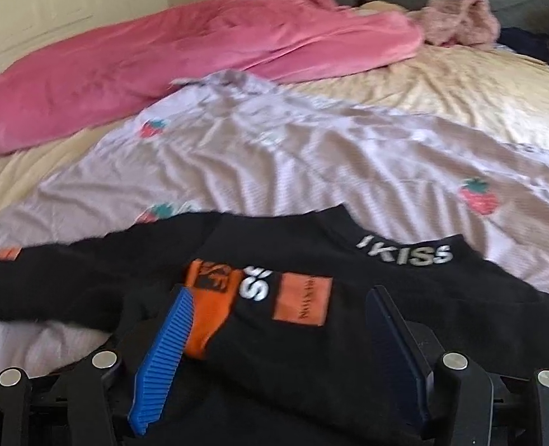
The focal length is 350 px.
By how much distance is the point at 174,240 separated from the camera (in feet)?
1.12

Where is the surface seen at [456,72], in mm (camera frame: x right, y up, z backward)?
(556, 454, -871)

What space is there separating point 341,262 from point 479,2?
1622 mm

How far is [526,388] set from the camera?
0.06m

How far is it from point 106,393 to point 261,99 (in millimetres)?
645

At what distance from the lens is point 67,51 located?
36.30 inches

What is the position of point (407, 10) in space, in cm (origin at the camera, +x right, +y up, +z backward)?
(71.1, 112.7, -147.8)

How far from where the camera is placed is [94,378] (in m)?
0.07

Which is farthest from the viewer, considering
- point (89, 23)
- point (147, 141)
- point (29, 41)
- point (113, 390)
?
point (89, 23)

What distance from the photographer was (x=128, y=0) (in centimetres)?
203.8

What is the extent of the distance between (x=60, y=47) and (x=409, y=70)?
1.20 m

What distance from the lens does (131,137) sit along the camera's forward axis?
0.60 meters

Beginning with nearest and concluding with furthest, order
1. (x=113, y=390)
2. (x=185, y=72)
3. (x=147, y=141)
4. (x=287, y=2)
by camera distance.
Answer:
(x=113, y=390) < (x=147, y=141) < (x=185, y=72) < (x=287, y=2)

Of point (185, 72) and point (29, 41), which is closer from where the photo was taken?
point (185, 72)

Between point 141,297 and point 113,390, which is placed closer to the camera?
point 113,390

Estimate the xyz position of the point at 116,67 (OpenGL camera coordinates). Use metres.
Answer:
(-0.428, 0.412, -0.788)

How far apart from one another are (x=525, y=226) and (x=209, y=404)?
37.3 cm

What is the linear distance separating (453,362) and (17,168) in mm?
826

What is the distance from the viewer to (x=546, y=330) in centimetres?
21.2

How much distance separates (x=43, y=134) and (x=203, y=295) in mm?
720

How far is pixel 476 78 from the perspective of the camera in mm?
817

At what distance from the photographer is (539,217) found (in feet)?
1.06

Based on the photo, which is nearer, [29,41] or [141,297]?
[141,297]
